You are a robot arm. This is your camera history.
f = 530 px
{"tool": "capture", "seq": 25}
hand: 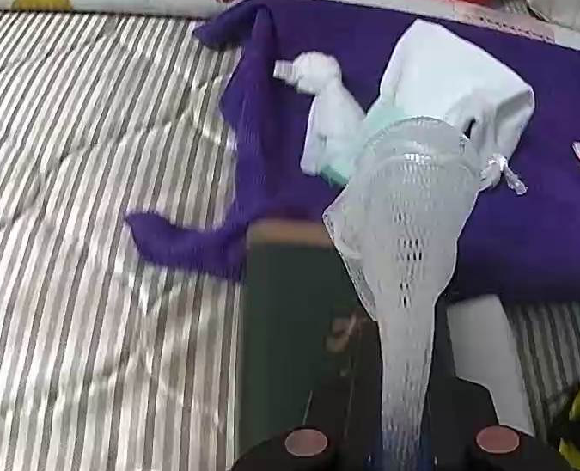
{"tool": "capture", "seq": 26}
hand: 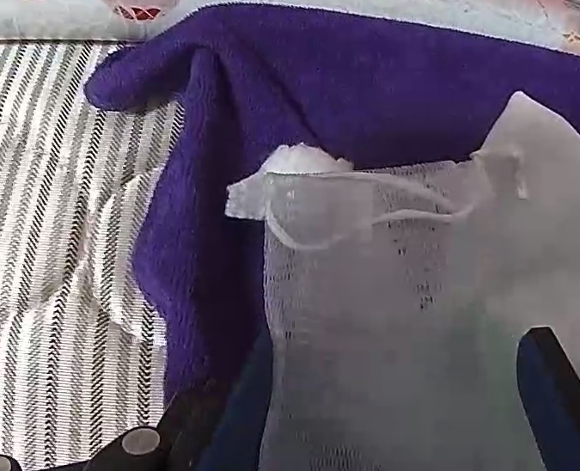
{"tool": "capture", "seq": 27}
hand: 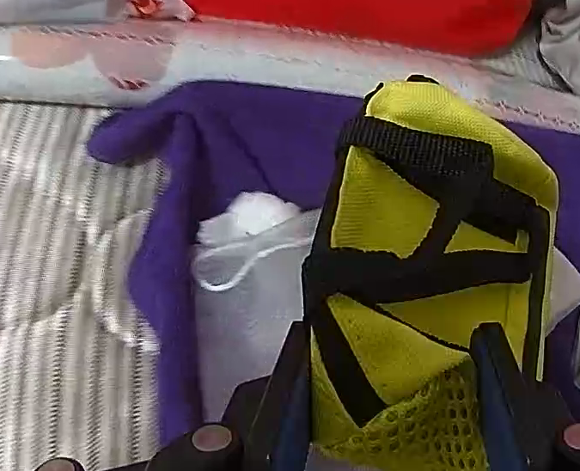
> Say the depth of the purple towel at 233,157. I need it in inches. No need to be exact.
Approx. 9 inches
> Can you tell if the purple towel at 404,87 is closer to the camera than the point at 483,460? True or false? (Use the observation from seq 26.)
False
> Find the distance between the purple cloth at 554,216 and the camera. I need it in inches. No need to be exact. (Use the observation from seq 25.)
Approx. 12 inches
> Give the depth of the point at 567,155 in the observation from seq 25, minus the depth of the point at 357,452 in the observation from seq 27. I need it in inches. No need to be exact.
9 inches
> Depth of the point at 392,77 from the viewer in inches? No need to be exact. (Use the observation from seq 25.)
Approx. 11 inches
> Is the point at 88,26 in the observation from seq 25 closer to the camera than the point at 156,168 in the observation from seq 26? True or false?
False
